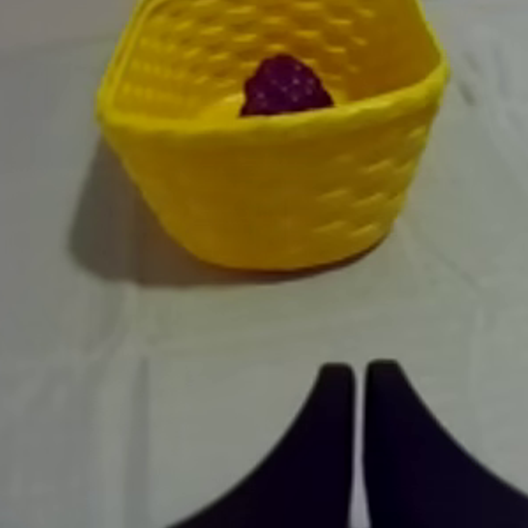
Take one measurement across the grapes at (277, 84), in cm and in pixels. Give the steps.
Actual size ≈ 5.3 cm
Endpoints: (245, 88), (320, 80)
Apparent size = √((320 − 245)² + (88 − 80)²) = 75 px
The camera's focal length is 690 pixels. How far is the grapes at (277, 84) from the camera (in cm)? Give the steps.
Depth = focal length × actual size / apparent size = 690 × 5.3 / 75 = 48.8 cm
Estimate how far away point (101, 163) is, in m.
0.495
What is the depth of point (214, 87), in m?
0.530
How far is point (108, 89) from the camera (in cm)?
36.0
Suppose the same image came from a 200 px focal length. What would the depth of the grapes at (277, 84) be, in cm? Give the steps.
Depth = focal length × actual size / apparent size = 200 × 5.3 / 75 = 14.1 cm
